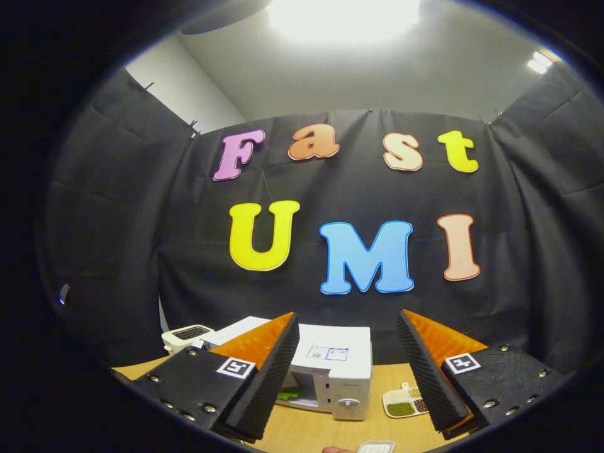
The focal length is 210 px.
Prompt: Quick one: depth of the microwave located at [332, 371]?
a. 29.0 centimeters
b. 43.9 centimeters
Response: a

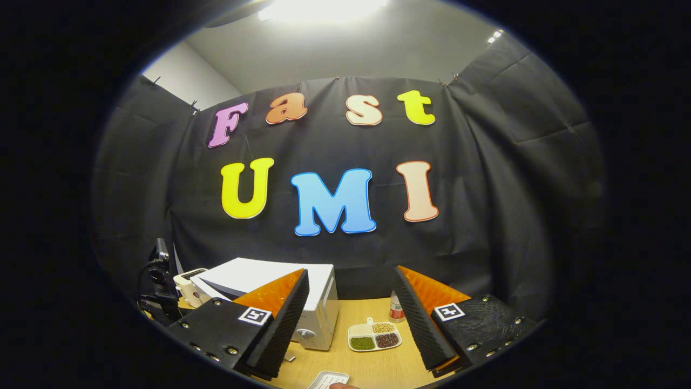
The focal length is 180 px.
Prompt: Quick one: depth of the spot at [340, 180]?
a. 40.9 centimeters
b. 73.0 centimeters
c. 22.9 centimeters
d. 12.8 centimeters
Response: b

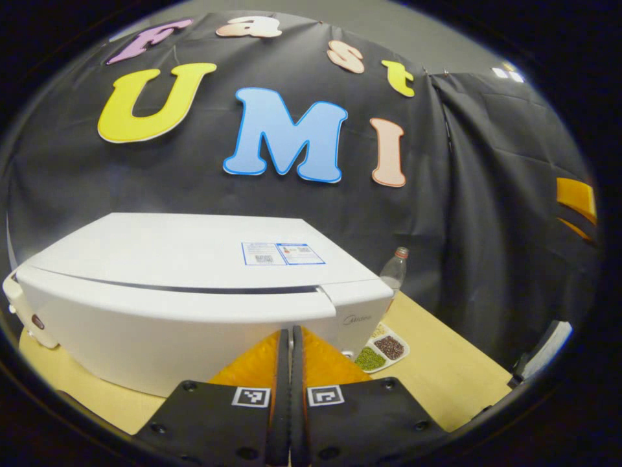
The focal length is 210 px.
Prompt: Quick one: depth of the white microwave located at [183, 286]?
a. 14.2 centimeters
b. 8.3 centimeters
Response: a

